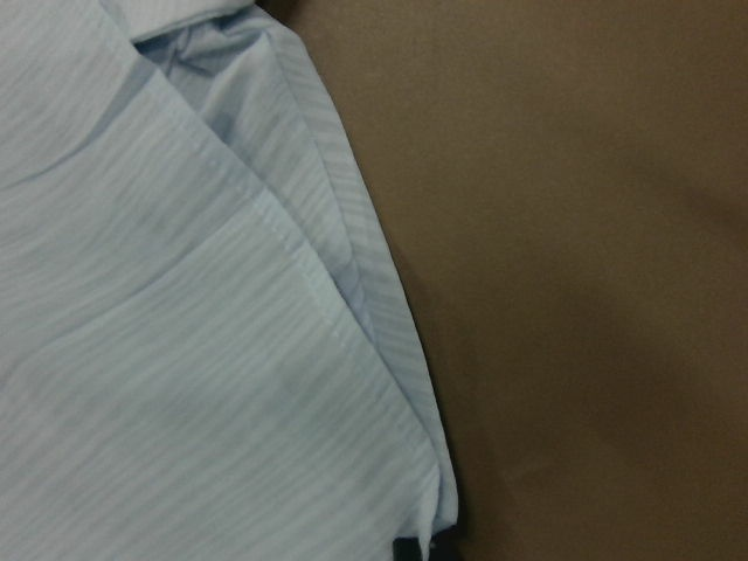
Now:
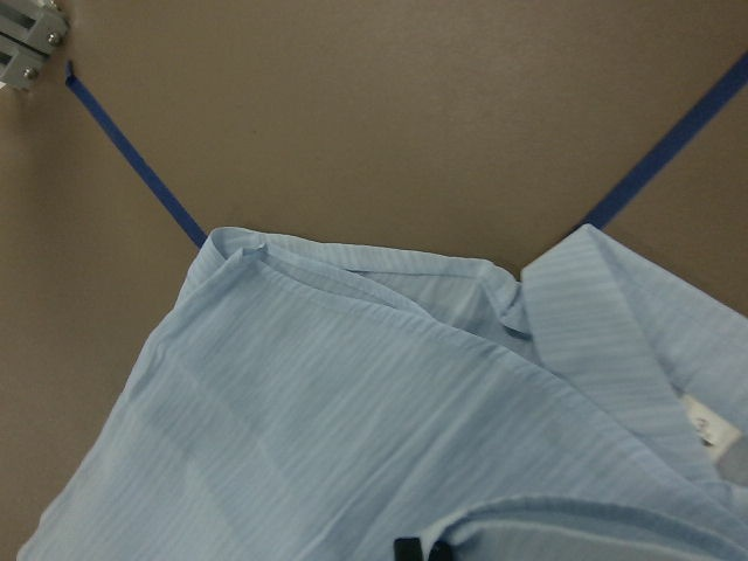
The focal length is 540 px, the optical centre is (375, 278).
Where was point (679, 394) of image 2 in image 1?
out of view
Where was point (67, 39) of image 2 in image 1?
out of view
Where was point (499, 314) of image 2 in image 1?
out of view
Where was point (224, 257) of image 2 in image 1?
out of view
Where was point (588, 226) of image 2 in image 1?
out of view
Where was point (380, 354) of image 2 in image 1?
out of view
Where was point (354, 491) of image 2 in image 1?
out of view
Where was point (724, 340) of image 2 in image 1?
out of view
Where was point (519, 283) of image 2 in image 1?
out of view
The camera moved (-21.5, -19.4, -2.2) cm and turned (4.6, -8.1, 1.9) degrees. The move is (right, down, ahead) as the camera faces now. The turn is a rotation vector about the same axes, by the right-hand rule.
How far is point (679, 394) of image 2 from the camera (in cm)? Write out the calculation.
Same point in image 1: out of view, so can't triangulate
Depth: about 23.5 cm
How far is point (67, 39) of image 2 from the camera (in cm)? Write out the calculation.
Same point in image 1: out of view, so can't triangulate
Depth: about 40.7 cm
